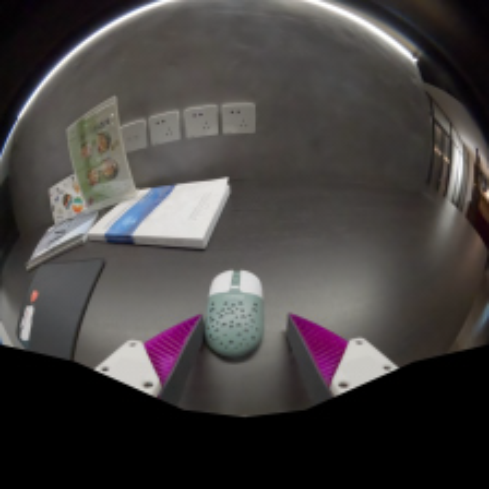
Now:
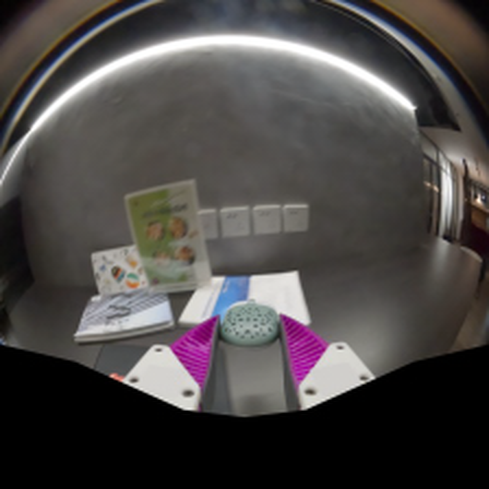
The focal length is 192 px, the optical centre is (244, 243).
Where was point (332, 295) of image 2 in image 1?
[272, 211]
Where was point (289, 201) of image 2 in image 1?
[229, 101]
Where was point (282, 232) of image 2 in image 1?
[220, 134]
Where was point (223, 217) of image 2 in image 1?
[152, 124]
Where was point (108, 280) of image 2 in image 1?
[60, 209]
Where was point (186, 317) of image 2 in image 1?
[96, 228]
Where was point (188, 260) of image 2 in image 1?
[113, 173]
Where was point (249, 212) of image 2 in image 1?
[180, 115]
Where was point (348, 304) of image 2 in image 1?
[289, 224]
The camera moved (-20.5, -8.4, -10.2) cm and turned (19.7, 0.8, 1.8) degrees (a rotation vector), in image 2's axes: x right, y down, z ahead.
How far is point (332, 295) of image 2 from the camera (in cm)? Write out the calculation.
Match in image 1: (272, 211)
Lens distortion: too large to triangulate
Depth by eye ~ 50.5 cm
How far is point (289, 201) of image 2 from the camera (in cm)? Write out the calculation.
Match in image 1: (229, 101)
Lens distortion: too large to triangulate
Depth by eye ~ 60.9 cm
